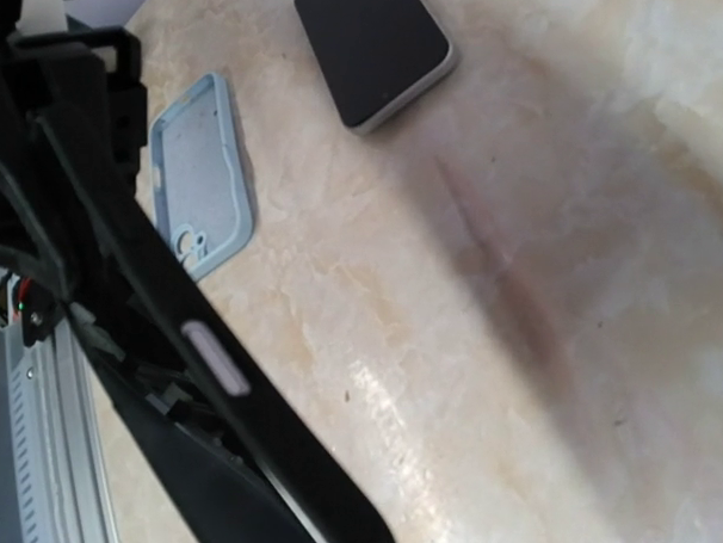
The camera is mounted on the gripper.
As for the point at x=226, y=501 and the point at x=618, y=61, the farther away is the point at x=618, y=61.
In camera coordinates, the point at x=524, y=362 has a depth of 0.234 m.
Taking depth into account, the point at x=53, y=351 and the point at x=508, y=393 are 0.391 m apart.
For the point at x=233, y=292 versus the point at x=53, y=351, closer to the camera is the point at x=233, y=292.
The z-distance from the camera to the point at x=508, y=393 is 0.234 m.
